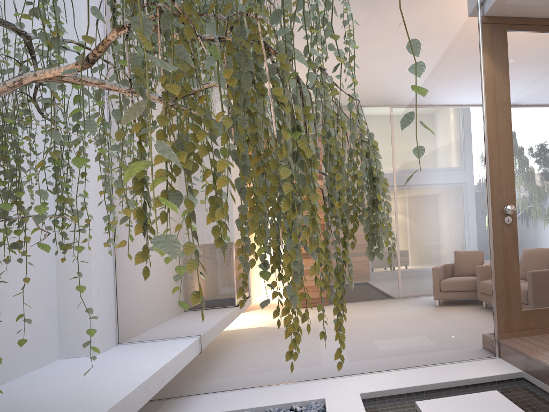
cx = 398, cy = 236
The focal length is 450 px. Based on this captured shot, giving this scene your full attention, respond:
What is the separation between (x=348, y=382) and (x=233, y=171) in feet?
5.38

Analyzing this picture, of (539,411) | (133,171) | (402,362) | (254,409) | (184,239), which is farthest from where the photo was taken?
(402,362)

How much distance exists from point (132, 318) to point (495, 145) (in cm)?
277

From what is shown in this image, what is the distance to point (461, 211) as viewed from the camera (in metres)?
3.37

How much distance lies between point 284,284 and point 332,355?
60cm

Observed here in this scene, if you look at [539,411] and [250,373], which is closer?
[539,411]

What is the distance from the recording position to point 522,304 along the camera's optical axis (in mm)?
3458

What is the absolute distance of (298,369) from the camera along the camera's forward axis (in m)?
3.11

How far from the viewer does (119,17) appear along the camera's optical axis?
2941 mm

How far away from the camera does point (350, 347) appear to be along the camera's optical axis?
3189 mm

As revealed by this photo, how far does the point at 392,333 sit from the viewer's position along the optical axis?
3.25 m

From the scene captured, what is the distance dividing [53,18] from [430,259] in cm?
245

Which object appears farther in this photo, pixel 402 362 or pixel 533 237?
pixel 533 237

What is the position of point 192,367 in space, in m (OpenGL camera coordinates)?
(-1.37, -0.87, -2.98)

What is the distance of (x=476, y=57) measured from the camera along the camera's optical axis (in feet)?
11.2

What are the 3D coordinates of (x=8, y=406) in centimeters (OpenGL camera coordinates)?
(-152, -66, -176)

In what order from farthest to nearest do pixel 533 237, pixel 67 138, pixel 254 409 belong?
pixel 533 237 > pixel 254 409 > pixel 67 138

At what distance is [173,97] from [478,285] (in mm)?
2645

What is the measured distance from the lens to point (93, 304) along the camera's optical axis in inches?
103

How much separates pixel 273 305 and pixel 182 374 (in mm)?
718

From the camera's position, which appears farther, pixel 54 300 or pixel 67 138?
pixel 54 300

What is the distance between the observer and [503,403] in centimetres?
248

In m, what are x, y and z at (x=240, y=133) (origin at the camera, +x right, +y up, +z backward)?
(-0.26, 0.16, -0.71)
